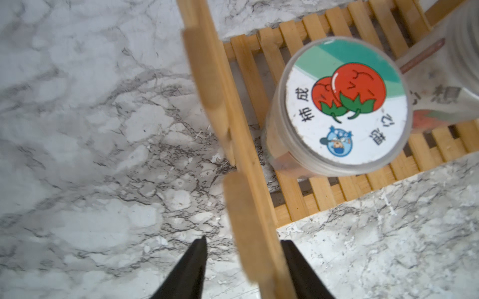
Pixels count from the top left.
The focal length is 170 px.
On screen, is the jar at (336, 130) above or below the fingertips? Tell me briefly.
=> The jar at (336, 130) appears above the fingertips in the image.
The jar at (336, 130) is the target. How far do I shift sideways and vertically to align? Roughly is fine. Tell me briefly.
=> 55 mm to the right and 55 mm up.
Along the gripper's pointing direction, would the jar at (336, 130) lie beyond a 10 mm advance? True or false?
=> true
